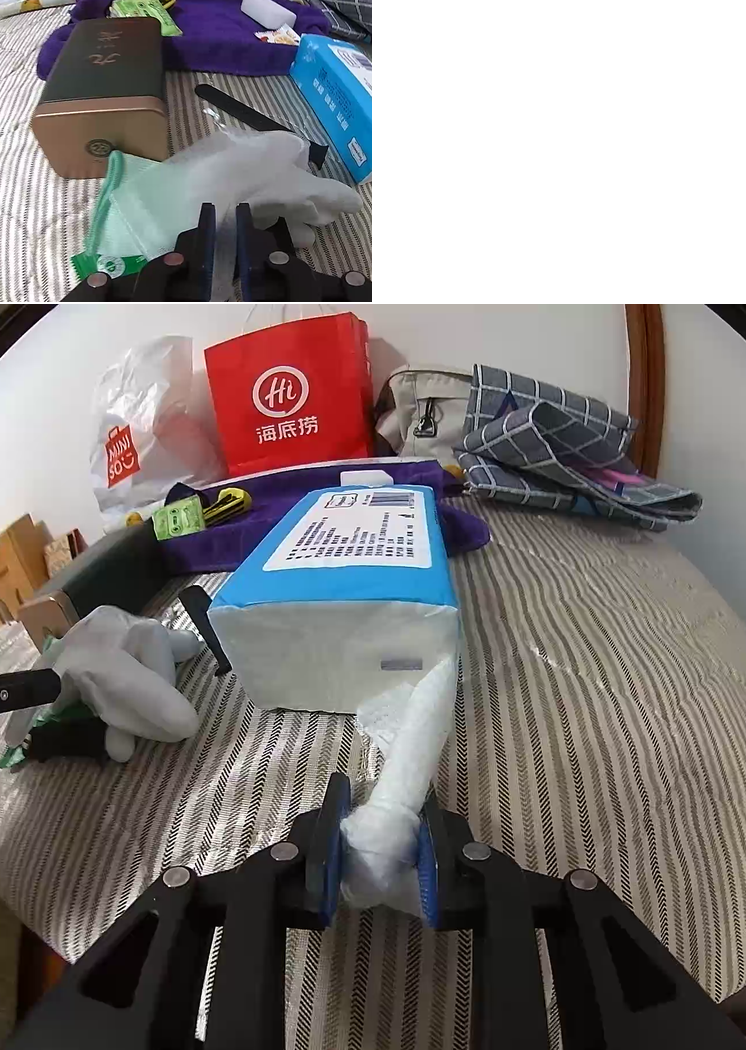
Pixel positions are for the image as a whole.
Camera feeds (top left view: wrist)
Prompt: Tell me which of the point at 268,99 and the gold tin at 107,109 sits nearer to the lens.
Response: gold tin at 107,109

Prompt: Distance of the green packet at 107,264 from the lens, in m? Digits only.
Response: 0.126

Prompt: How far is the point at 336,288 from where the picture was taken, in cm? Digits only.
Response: 6.0

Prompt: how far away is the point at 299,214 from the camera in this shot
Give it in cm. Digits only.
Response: 14.0

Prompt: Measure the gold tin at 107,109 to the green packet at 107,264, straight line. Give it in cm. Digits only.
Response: 8.5

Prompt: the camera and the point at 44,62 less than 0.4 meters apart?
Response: Yes

